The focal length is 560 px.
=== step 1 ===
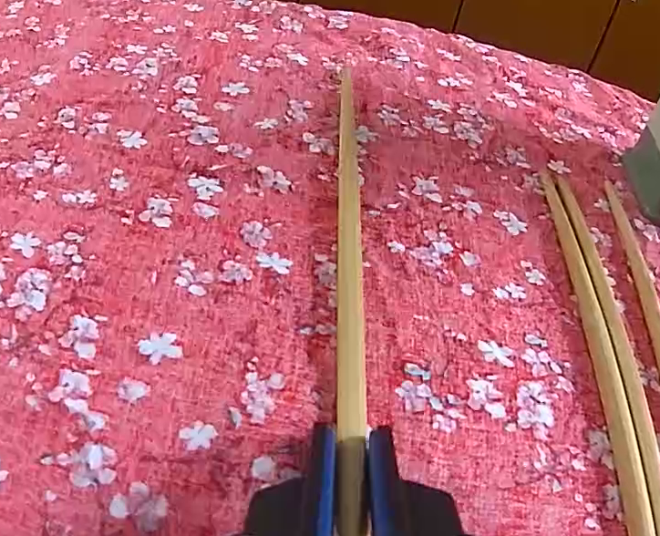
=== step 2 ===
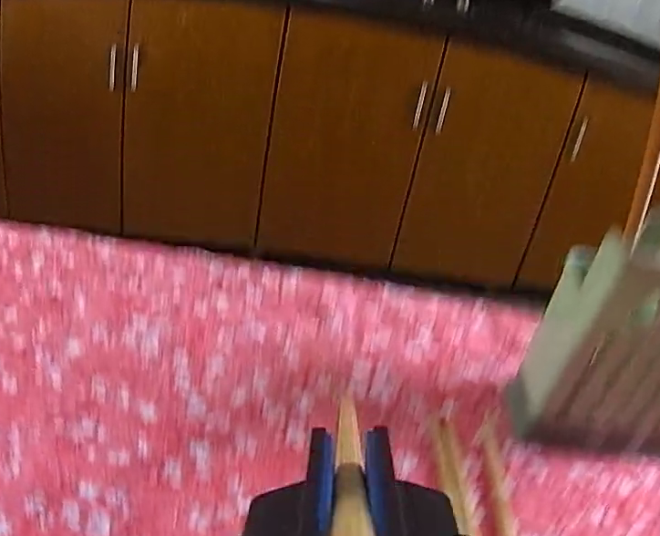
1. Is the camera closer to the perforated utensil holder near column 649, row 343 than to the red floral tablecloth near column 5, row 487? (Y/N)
N
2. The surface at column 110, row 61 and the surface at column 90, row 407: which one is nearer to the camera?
the surface at column 90, row 407
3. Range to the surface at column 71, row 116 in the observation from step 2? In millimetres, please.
1331 millimetres
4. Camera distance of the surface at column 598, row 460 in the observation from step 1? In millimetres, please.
137 millimetres
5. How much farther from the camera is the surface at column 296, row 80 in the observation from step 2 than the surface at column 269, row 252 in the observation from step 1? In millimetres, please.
1137 millimetres
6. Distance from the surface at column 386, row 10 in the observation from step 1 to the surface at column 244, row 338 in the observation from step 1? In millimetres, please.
1282 millimetres
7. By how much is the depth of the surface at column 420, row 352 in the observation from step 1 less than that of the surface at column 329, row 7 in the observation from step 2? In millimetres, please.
1057 millimetres
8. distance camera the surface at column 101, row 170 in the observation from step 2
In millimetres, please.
1419 millimetres
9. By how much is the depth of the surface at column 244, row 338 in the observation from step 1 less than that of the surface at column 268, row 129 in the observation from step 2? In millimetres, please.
1226 millimetres
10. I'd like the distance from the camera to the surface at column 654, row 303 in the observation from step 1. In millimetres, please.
178 millimetres
